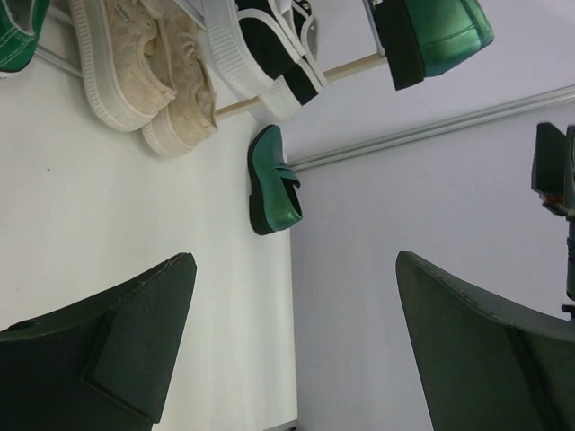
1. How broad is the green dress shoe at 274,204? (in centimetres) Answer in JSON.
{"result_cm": 10.5}
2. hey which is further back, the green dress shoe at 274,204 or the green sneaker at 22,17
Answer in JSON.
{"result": "green dress shoe"}
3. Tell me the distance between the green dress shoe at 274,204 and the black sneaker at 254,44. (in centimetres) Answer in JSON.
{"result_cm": 44.6}
